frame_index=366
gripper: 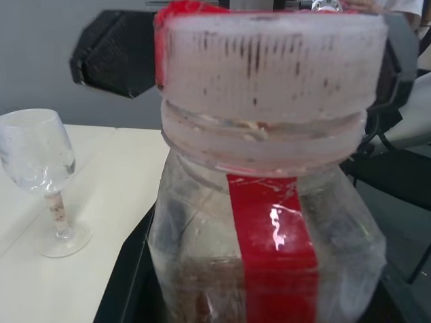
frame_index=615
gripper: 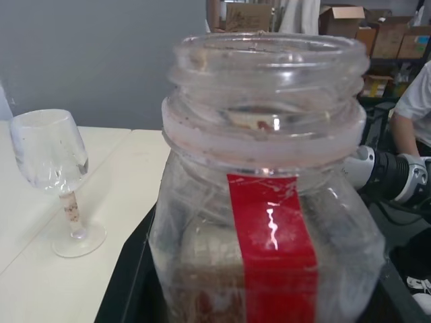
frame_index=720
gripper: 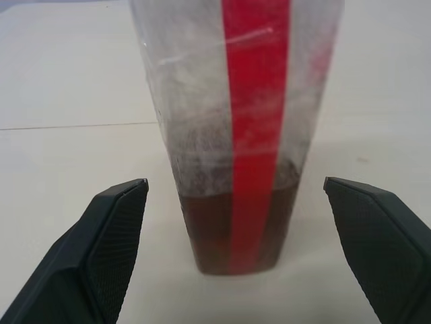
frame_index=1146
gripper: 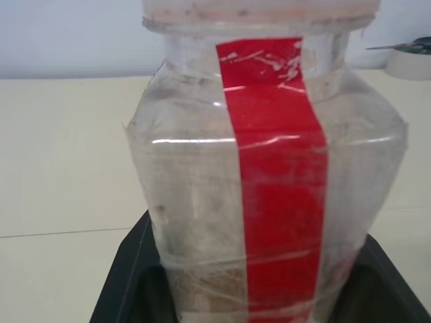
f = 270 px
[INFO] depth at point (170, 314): 2.7 in.
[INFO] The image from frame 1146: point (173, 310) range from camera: 2.7 in.
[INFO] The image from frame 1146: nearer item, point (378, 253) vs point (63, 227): Point (378, 253).
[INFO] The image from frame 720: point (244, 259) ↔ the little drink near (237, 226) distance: 0.8 in.
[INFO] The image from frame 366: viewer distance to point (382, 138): 12.2 in.
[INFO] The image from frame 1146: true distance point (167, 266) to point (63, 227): 7.4 in.
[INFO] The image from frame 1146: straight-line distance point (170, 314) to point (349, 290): 1.8 in.
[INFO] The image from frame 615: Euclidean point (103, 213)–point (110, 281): 14.9 in.
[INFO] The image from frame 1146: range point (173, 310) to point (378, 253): 2.2 in.
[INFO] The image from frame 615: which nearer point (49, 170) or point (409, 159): Point (49, 170).
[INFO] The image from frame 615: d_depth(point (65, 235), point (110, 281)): 11.9 in.
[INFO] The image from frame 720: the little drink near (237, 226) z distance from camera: 4.0 in.
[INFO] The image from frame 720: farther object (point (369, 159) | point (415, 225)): Point (369, 159).
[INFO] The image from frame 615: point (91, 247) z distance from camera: 13.7 in.
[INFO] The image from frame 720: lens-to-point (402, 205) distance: 2.8 in.
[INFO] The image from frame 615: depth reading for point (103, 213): 15.9 in.
